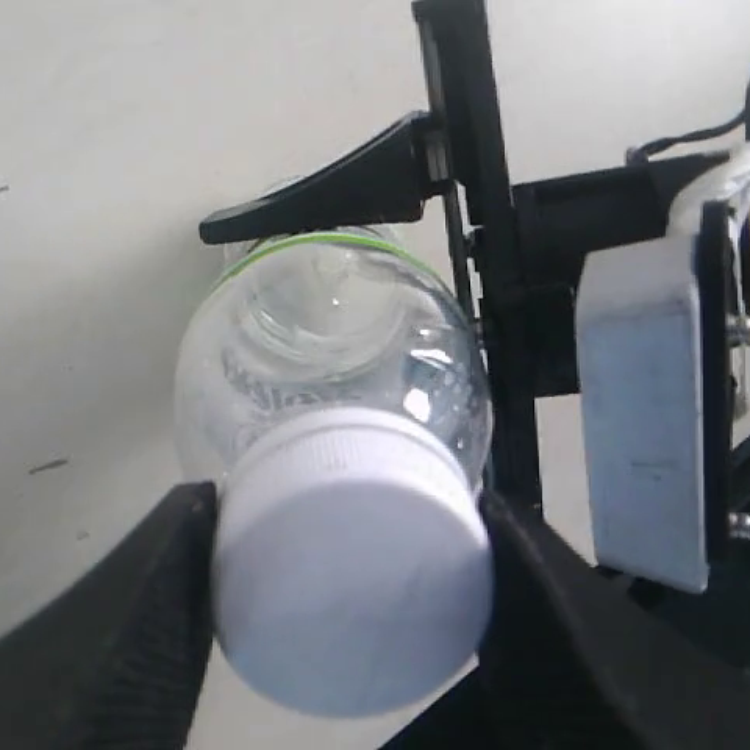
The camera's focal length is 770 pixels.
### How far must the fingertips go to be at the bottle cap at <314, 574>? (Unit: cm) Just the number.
3.2

